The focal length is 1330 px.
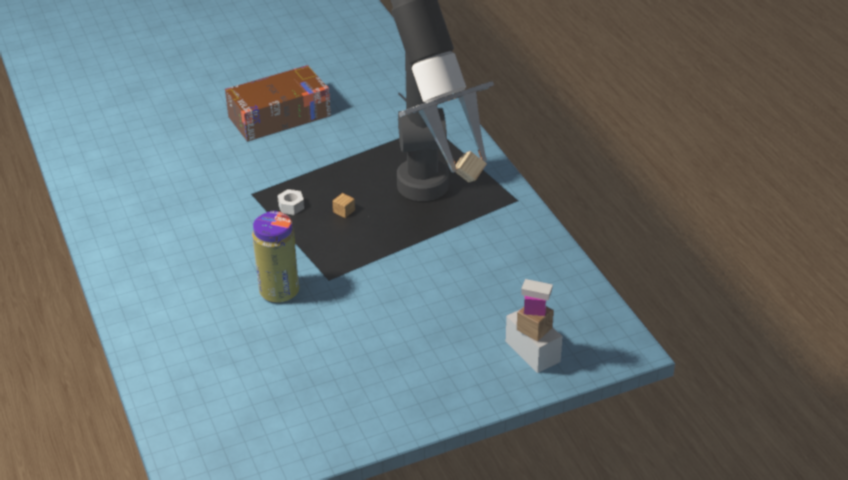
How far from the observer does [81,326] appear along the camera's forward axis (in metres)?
3.422

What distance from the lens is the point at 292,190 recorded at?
2263mm

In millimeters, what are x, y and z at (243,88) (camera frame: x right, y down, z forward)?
(-329, -276, 2430)

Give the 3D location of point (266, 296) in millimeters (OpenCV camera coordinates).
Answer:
(-244, 88, 2067)

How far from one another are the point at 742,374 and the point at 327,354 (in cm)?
158.3

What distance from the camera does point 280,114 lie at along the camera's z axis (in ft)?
7.906

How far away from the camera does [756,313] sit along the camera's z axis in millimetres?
3431

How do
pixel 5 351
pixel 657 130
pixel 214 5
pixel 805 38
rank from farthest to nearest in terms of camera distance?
pixel 805 38
pixel 657 130
pixel 5 351
pixel 214 5

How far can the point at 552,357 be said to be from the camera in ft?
6.401

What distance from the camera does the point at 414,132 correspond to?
2189mm

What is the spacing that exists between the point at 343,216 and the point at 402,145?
0.514 ft

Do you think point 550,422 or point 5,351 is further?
point 5,351

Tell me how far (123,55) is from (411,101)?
2.499 feet

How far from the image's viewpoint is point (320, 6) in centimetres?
278.4

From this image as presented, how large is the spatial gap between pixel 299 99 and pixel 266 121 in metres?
0.072

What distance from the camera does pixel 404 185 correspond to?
2.258 m

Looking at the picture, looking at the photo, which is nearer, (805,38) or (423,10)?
(423,10)

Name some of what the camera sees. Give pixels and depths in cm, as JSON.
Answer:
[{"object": "box", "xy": [277, 103], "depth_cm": 239.3}]
